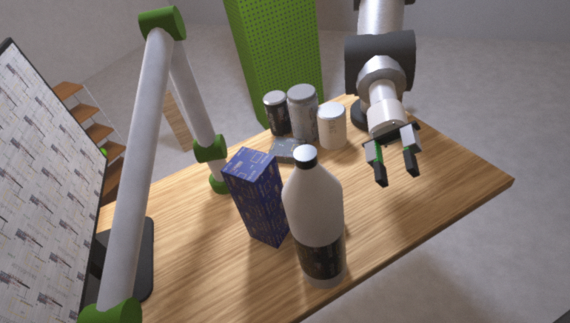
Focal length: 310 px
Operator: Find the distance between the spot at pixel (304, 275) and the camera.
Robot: 576 mm.
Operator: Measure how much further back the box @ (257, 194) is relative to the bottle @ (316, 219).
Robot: 104 mm.
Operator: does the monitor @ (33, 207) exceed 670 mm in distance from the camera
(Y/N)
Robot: N.
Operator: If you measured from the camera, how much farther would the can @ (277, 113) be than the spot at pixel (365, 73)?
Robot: 311 mm.
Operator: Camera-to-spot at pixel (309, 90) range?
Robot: 781 mm.
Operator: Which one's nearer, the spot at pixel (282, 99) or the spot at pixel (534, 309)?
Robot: The spot at pixel (282, 99).
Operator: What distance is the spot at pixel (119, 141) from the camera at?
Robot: 2462 mm.
